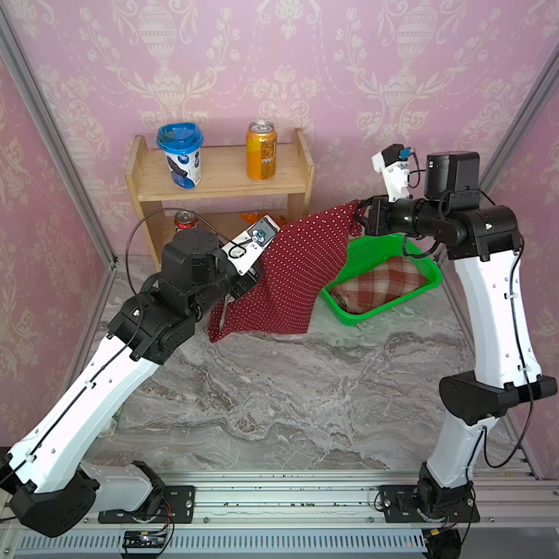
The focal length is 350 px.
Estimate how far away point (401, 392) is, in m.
0.918
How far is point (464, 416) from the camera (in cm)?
51.5
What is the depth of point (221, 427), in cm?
86.3
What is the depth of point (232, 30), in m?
0.748
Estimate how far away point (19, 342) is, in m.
0.808
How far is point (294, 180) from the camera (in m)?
0.791
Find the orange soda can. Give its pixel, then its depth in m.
(262, 137), 0.702 m
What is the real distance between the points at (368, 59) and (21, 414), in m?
1.146
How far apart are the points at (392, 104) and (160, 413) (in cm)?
97.6
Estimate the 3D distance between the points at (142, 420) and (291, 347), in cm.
44.1
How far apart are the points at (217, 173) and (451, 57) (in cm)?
58.7
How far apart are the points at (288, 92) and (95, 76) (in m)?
0.458
